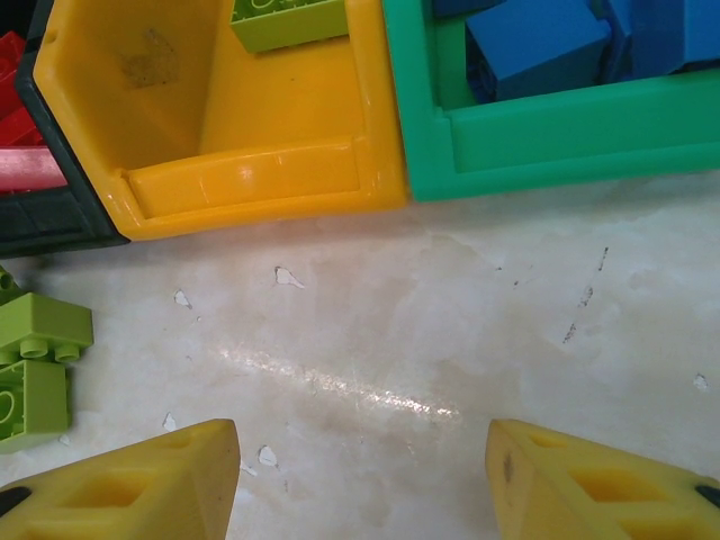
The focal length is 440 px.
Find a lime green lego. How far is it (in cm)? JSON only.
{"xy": [34, 387], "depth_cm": 18.5}
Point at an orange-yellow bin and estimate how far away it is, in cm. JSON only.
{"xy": [196, 134], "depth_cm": 22.3}
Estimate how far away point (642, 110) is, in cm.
12.7
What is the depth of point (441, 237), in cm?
17.8
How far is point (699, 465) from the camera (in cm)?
13.2
